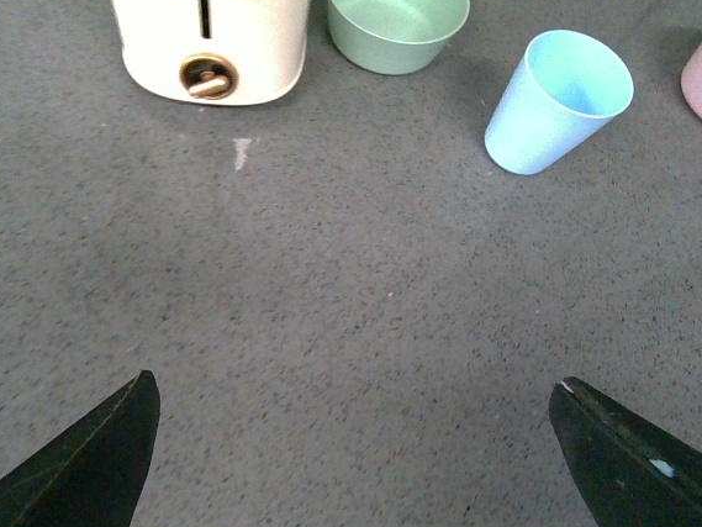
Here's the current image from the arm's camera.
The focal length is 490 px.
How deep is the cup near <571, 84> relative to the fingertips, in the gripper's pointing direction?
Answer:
It's 315 millimeters.
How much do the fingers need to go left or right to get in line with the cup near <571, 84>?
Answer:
It comes to 190 millimeters right.
